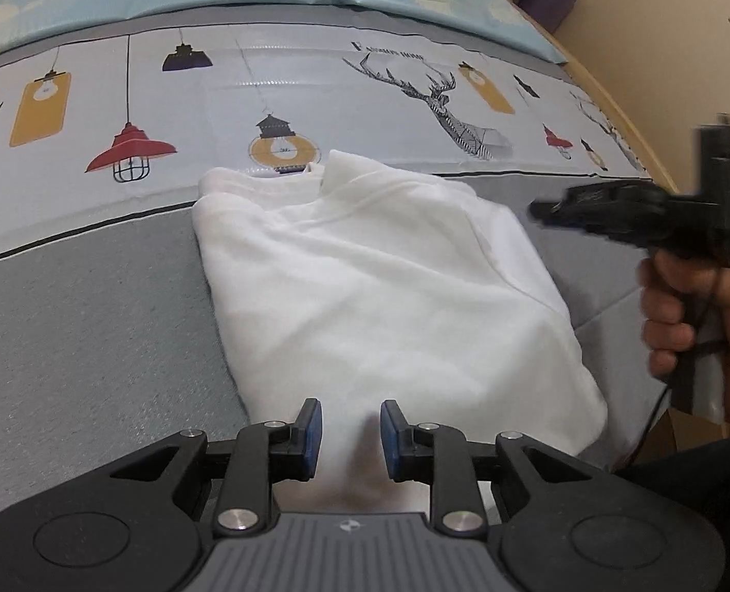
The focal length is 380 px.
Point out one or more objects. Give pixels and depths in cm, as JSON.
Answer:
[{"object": "white garment", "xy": [379, 291], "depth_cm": 19.6}, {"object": "printed bed sheet", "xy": [81, 291], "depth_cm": 20.6}]

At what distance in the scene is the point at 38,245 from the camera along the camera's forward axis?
204 millimetres

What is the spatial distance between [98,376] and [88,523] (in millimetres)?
184

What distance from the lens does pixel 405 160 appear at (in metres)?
0.38

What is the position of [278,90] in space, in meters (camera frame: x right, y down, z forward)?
(-0.090, -0.223, 0.363)

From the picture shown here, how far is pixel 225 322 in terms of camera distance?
200 mm

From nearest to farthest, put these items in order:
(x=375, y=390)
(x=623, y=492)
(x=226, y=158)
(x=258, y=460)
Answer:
(x=623, y=492)
(x=258, y=460)
(x=375, y=390)
(x=226, y=158)

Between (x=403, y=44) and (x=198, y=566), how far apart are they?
0.67 meters

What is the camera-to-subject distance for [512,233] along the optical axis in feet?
0.71

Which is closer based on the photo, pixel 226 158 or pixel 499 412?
pixel 499 412

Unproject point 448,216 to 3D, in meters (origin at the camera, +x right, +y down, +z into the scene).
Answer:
(0.047, -0.045, 0.209)

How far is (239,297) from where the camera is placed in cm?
19.9

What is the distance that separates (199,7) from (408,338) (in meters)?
0.57

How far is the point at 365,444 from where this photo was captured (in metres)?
0.16

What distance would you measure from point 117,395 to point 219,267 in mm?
102

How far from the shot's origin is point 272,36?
41.6cm

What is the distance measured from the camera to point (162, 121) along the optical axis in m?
0.29

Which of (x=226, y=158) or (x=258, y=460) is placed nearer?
(x=258, y=460)
